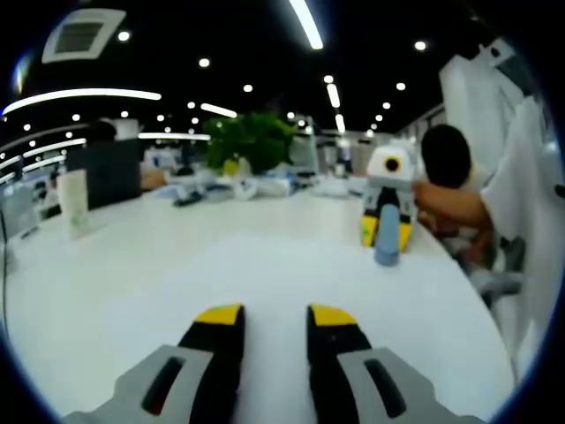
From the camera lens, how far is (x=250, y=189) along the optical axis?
0.491 meters

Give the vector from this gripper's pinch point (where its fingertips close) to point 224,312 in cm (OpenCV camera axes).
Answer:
(-2.9, 0.3, -2.9)

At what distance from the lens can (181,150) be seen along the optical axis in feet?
15.832

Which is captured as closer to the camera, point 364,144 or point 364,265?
point 364,265

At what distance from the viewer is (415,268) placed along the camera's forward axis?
0.535ft

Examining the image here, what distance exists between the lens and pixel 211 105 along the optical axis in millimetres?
4322

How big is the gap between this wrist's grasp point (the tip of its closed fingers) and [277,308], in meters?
0.016

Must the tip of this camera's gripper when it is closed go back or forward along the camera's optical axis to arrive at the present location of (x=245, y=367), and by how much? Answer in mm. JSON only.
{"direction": "back", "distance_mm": 50}

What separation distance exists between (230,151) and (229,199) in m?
0.145

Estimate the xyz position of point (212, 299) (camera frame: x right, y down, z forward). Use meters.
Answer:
(-0.054, 0.064, 0.133)

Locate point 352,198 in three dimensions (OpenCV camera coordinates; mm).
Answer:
(219, -62, 539)

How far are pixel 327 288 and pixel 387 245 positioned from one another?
0.076 m

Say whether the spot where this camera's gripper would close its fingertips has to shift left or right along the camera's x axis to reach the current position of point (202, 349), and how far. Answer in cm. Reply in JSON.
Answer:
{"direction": "left", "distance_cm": 3.1}

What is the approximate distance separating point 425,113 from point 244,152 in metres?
5.546

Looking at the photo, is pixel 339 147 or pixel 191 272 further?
pixel 339 147

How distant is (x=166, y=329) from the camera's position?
0.095 meters

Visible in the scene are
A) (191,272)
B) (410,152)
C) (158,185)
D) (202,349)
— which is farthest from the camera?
(158,185)

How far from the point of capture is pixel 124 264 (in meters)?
0.161

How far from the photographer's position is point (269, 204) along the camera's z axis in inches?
17.39

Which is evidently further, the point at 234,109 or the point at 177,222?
the point at 234,109

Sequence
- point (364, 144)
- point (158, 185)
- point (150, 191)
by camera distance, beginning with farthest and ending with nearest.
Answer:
1. point (364, 144)
2. point (158, 185)
3. point (150, 191)

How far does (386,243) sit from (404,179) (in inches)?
5.68

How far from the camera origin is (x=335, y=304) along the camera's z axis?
0.420ft

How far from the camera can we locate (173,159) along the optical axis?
476.8cm

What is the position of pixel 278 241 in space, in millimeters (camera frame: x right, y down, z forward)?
(-3, 30, 243)

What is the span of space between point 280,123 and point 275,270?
50.6 centimetres

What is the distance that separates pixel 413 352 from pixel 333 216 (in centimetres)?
29.4
